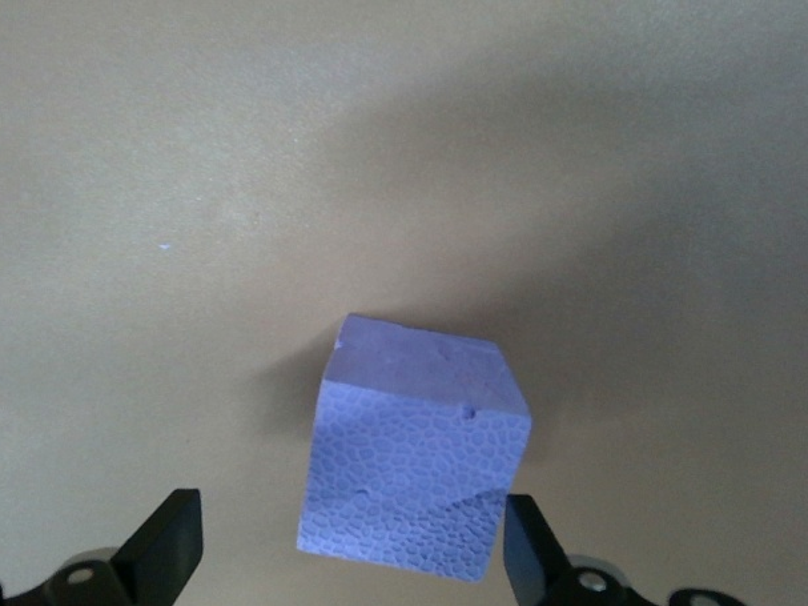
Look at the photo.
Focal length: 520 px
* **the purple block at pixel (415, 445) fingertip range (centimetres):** 4.3
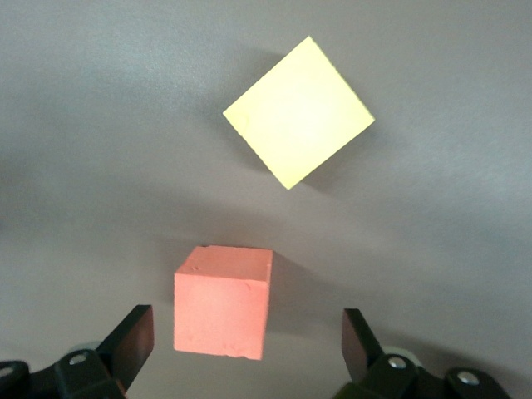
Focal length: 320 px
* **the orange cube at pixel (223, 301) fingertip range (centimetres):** 5.2
